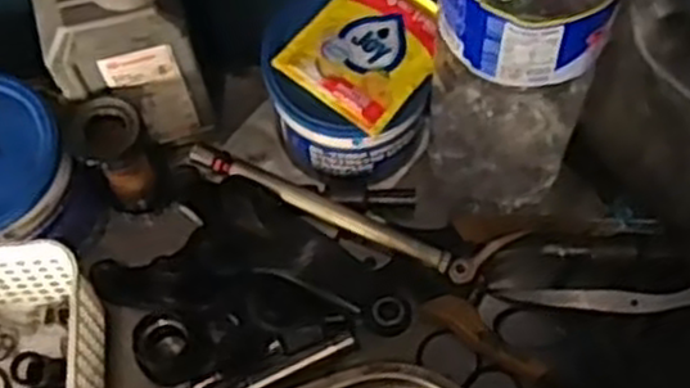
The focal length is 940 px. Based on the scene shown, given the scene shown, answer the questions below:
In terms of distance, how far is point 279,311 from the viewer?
0.58 m

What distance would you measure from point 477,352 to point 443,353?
0.081 ft

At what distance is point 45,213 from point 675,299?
0.38 meters

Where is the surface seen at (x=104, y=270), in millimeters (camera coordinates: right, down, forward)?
(-150, 49, 610)

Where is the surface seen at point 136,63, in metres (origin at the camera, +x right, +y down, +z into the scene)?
(-0.119, -0.075, 0.560)

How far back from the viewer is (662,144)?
0.54m

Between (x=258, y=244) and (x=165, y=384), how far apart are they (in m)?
0.10

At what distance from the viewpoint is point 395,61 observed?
570 millimetres

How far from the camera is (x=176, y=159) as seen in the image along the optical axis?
0.66 meters

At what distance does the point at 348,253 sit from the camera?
0.61 meters

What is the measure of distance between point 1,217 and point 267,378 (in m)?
0.18

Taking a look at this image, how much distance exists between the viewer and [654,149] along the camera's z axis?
21.72 inches

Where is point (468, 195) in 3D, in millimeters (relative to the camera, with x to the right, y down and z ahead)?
(81, 1, 614)

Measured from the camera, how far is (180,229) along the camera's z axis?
0.64 metres

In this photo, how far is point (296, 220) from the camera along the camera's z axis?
610 millimetres

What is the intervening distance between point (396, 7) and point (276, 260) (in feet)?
0.57

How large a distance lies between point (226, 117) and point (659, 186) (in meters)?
0.30

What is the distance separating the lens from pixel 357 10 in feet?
1.92
